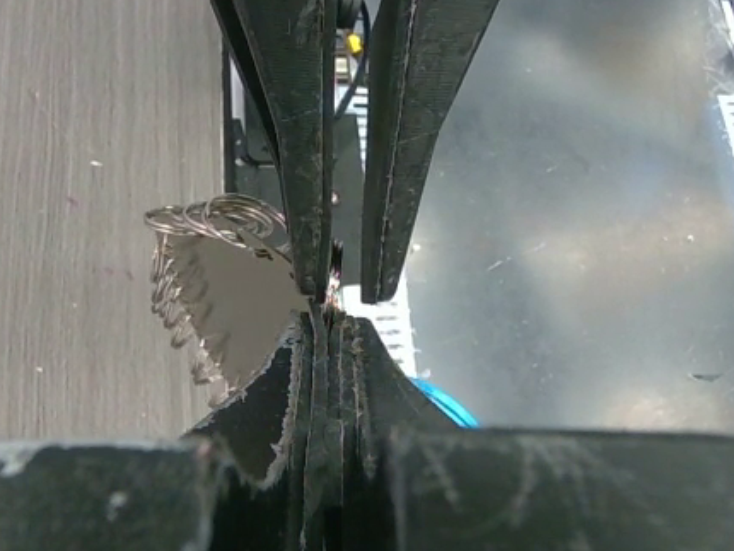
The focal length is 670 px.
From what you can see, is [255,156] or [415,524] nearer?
[415,524]

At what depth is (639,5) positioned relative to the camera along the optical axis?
0.660 metres

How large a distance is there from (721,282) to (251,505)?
625 mm

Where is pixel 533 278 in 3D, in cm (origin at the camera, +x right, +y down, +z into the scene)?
(13.4, 0.2, 54.8)

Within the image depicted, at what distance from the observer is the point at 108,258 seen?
48.1 centimetres

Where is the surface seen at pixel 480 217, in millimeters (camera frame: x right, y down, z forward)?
(93, -48, 554)

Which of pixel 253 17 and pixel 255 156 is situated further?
pixel 255 156

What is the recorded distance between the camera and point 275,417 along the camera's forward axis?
8.5cm

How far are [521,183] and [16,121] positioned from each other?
0.408 m

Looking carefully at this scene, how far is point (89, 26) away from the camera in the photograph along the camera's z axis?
1.740 feet

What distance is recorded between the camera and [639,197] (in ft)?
1.945

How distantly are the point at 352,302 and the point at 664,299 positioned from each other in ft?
0.877

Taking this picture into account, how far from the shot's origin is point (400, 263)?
5.29 inches

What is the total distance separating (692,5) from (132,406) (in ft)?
2.131

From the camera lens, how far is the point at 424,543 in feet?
0.108

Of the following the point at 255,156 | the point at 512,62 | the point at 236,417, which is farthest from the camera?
the point at 512,62

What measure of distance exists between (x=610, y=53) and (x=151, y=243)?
0.457 meters

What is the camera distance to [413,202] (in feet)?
0.413

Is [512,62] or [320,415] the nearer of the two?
[320,415]

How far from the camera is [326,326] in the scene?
128 millimetres

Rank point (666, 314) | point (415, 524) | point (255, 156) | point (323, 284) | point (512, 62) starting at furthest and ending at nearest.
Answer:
1. point (512, 62)
2. point (666, 314)
3. point (255, 156)
4. point (323, 284)
5. point (415, 524)

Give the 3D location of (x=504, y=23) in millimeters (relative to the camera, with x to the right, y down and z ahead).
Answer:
(128, -236, 618)

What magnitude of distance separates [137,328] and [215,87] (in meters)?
0.207
